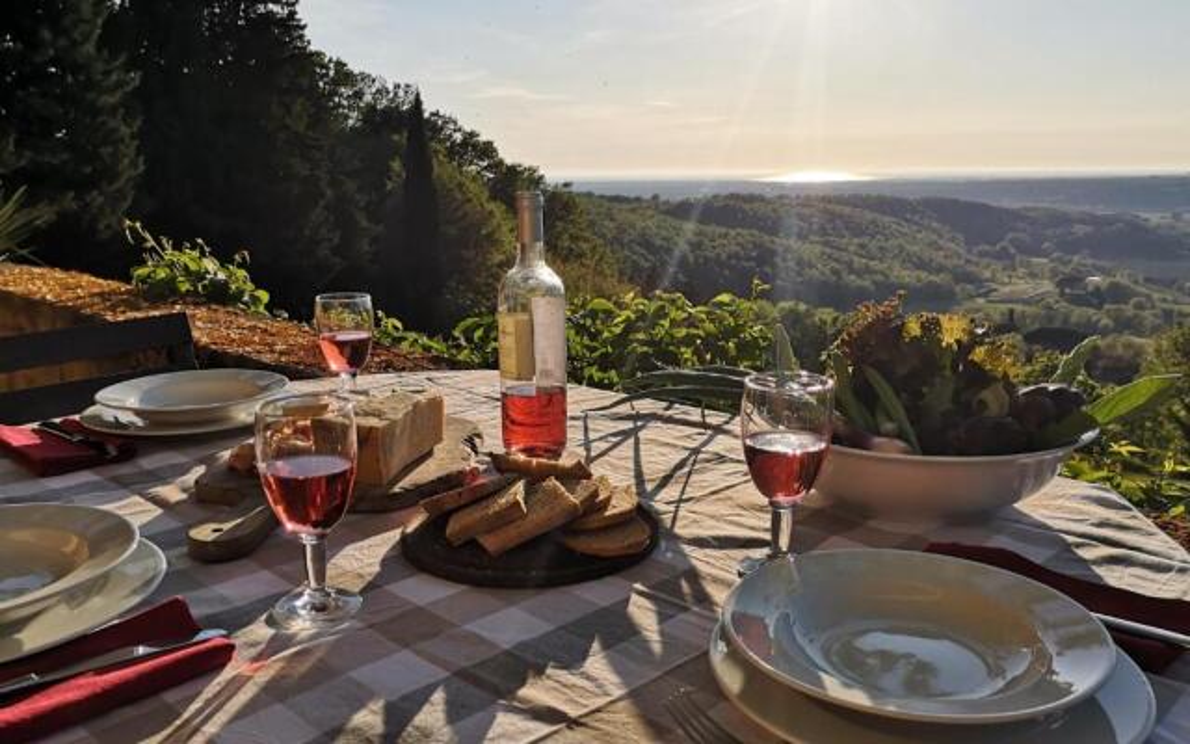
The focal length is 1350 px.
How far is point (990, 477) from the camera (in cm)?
118.5
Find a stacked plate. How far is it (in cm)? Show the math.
Position in the image: (181, 402)
Opposite edges: (80, 417), (283, 387)
Size in pixels = √((283 - 80)² + (417 - 387)²) = 205 px
Real size ≈ 23.8 cm
Distance = focal length · real size / size in pixels = 1350 · 23.8 / 205 = 156.7 cm
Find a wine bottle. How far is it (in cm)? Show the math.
Position in the image: (532, 343)
Opposite edges: (528, 192), (534, 456)
Size in pixels = √((534 - 528)² + (456 - 192)²) = 264 px
Real size ≈ 26.9 cm
Distance = focal length · real size / size in pixels = 1350 · 26.9 / 264 = 137.6 cm
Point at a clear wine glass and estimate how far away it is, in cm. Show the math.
Position in the image: (309, 493)
Opposite edges: (304, 395), (317, 627)
Size in pixels = √((317 - 304)² + (627 - 395)²) = 232 px
Real size ≈ 17.6 cm
Distance = focal length · real size / size in pixels = 1350 · 17.6 / 232 = 102.4 cm
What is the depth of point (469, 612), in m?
1.048
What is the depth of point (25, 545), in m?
1.103
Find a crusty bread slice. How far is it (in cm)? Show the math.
Position in the image: (542, 465)
Opposite edges: (491, 462), (590, 471)
Size in pixels = √((590 - 491)² + (471 - 462)²) = 99 px
Real size ≈ 9.0 cm
Distance = focal length · real size / size in pixels = 1350 · 9.0 / 99 = 122.7 cm
